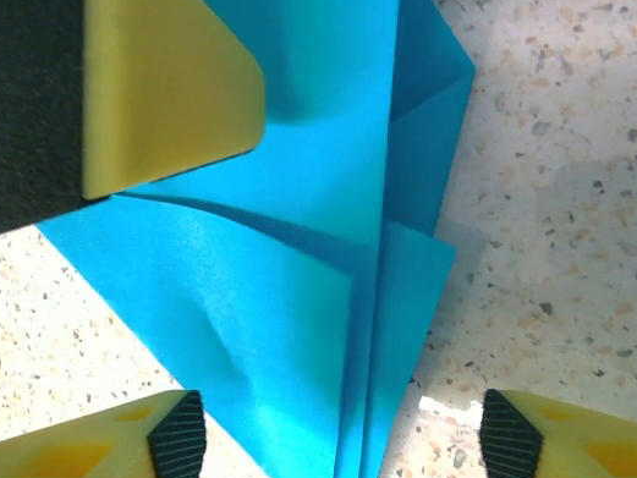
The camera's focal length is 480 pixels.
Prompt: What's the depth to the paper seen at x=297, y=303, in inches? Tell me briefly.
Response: The paper seen at x=297, y=303 is at a depth of 4.9 inches.

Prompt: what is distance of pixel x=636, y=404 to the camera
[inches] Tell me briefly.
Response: Measured from the camera, pixel x=636, y=404 is 3.9 inches away.

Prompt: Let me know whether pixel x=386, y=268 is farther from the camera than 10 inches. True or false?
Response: false

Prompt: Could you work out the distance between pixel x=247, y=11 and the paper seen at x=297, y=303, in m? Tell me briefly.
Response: A string stretched from pixel x=247, y=11 to the paper seen at x=297, y=303 would measure 0.073 metres.

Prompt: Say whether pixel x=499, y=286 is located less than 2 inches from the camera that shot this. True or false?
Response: false

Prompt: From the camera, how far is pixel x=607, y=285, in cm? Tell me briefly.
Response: The distance between the lens and pixel x=607, y=285 is 10.0 centimetres.

